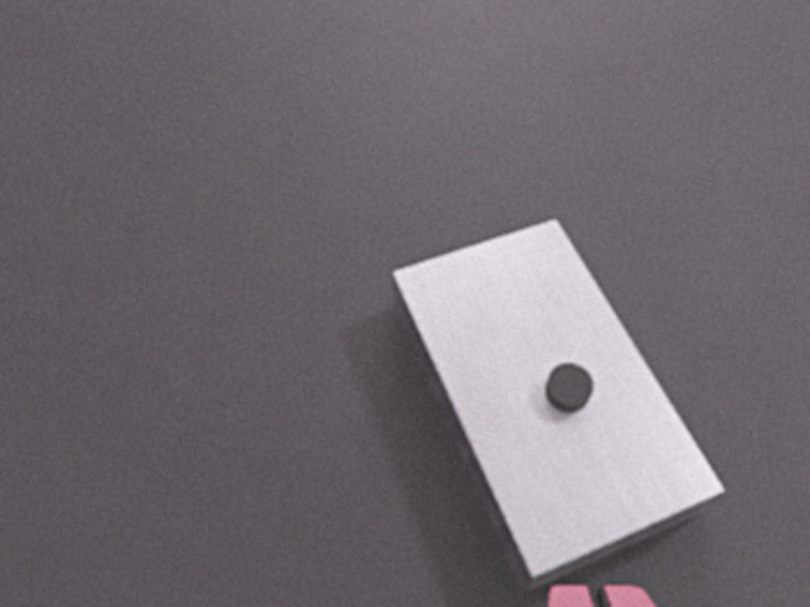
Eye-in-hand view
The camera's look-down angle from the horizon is 59 degrees.
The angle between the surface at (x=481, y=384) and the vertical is 90 degrees.
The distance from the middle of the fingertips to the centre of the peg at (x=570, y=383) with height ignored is 7.9 cm.
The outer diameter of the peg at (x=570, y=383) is 1.5 cm.
